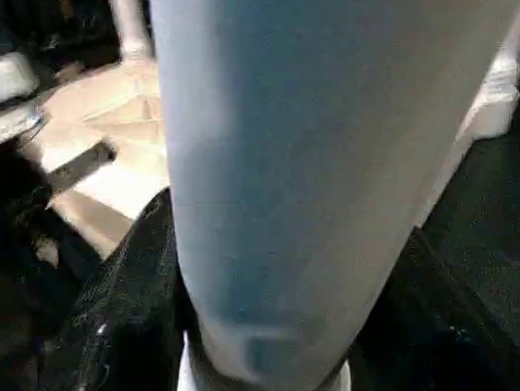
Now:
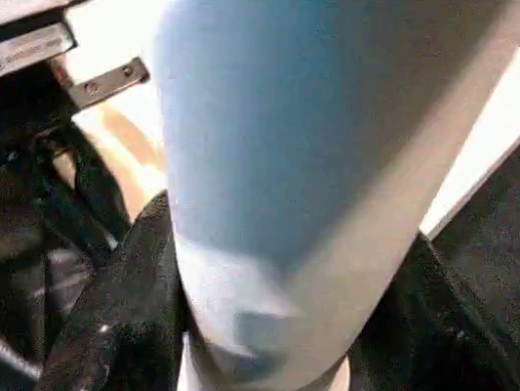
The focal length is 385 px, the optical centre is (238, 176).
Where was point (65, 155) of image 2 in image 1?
[48, 246]
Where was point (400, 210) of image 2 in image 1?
on the gripper
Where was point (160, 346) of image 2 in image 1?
on the gripper
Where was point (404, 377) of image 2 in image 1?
on the gripper
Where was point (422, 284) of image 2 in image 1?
on the gripper
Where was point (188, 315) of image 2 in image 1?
on the gripper
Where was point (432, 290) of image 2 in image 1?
on the gripper
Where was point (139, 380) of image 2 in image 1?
on the gripper
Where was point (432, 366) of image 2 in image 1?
on the gripper
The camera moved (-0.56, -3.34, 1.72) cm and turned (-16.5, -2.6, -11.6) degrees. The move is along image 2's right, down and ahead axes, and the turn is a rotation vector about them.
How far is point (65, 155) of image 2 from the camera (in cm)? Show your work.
In image 1: (48, 246)
Lens distortion: small
Without the rotation = (48, 246) rotated by (16.5, 2.6, 11.6) degrees = (70, 97)
Disparity in y = 97 − 155 = -58 px
Pixels from centre = 97 − 176 = -79 px
Depth = (focal length × move down − pixels from centre × move ahead) / disparity = (385 × (-3.34) − (-79) × 1.72) / (-58) = (-1285.9 − (-135.88)) / (-58) = -1150.02 / (-58) = 19.8 cm
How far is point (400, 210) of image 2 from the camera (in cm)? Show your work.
In image 1: it moves with the camera, so can't triangulate
Estimated depth ≈ 5.7 cm
